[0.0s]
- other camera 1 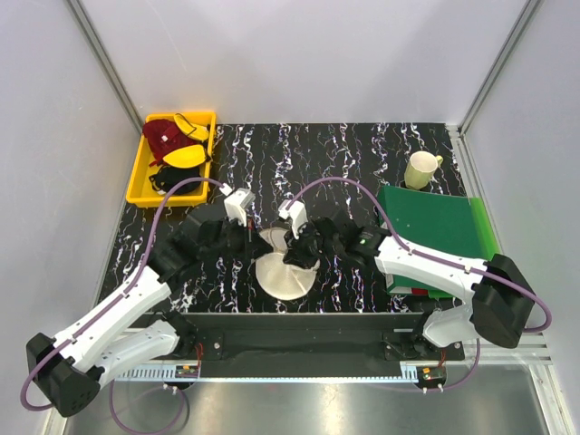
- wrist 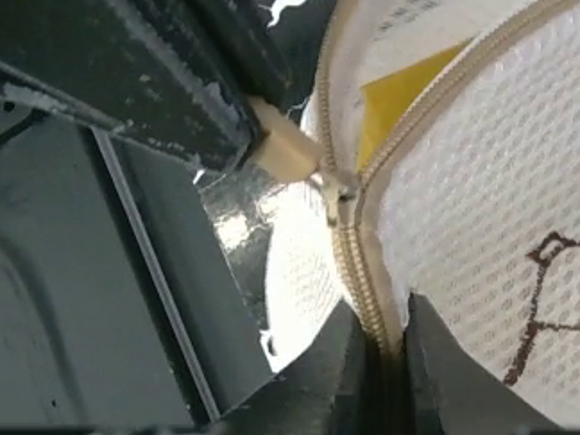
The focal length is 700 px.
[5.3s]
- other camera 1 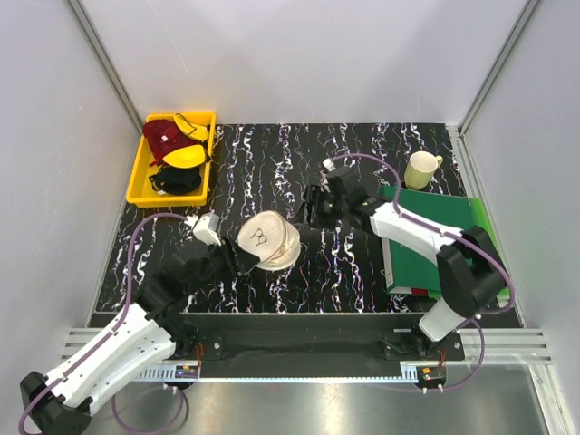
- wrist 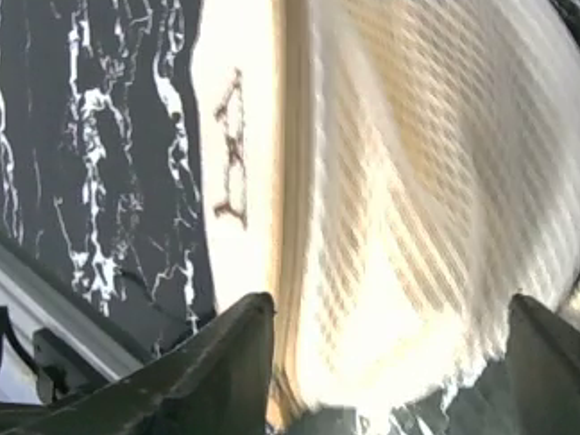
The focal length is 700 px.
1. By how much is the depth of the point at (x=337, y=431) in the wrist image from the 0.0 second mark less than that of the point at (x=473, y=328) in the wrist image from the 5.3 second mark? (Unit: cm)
10.8 centimetres
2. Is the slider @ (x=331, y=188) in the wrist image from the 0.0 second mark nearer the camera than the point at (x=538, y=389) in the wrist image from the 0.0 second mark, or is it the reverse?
the slider @ (x=331, y=188) in the wrist image from the 0.0 second mark
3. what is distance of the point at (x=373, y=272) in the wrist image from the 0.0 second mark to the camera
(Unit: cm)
11.8 centimetres
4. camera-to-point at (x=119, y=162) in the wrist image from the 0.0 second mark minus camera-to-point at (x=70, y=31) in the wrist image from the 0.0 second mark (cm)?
25.9 centimetres
